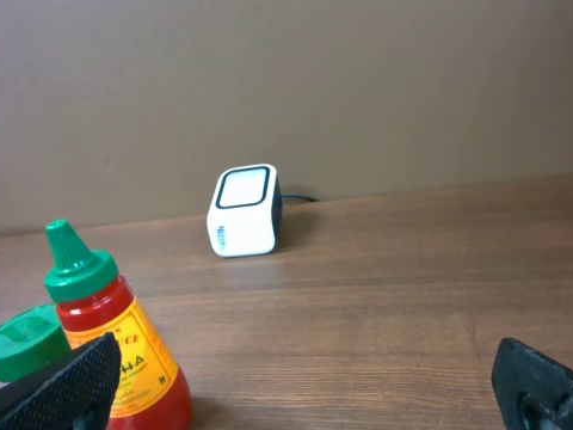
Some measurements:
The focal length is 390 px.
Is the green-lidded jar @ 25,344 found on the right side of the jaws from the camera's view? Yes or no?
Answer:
no
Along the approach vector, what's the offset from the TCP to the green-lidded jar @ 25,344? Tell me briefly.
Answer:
Approx. 6.0 in.
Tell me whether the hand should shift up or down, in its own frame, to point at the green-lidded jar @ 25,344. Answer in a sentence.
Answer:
It's down.
